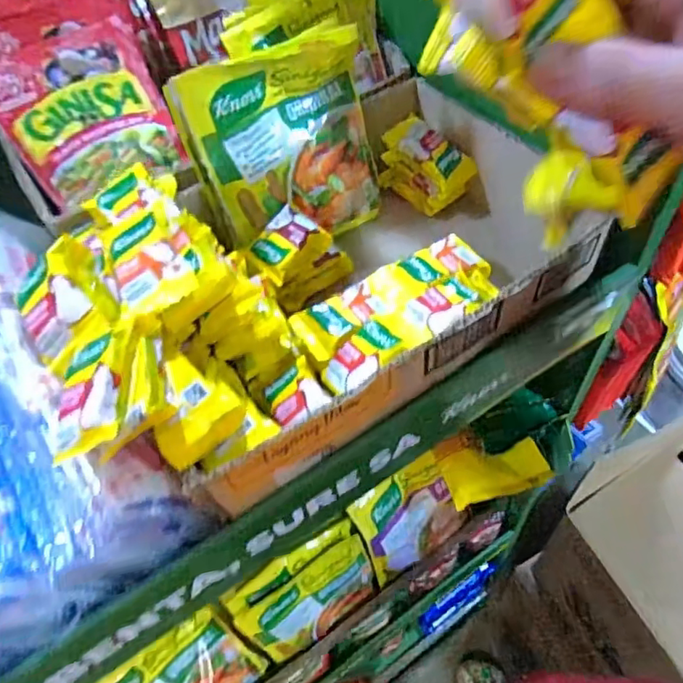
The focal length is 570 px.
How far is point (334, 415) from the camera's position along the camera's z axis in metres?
0.264

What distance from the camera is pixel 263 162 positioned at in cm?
36.0

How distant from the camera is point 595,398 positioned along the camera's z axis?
474 mm

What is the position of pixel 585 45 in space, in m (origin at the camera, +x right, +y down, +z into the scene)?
(0.079, -0.095, 0.176)

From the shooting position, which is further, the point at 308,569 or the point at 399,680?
the point at 399,680

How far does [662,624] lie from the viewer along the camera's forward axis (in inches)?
25.93

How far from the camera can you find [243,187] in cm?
36.3

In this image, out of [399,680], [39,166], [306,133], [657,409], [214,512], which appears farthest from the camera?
[657,409]

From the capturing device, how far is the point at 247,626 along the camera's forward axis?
1.450 feet

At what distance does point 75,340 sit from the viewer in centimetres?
25.7

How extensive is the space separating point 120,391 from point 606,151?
20.0cm

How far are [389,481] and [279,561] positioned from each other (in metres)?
0.108

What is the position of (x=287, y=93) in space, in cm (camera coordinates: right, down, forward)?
(-3.1, -15.0, 34.9)

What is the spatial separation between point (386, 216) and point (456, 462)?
0.662 ft

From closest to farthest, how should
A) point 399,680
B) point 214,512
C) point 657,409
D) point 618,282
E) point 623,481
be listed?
1. point 214,512
2. point 618,282
3. point 623,481
4. point 399,680
5. point 657,409

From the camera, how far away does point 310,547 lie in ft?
1.468

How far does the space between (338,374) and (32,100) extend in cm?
30.8

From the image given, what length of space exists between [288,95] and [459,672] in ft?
3.957

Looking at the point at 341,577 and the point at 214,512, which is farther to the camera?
the point at 341,577

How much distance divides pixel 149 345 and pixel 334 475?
114mm

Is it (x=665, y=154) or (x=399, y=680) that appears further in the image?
(x=399, y=680)

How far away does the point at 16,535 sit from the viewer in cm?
24.9

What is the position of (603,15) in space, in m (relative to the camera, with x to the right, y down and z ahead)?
(0.086, -0.107, 0.179)
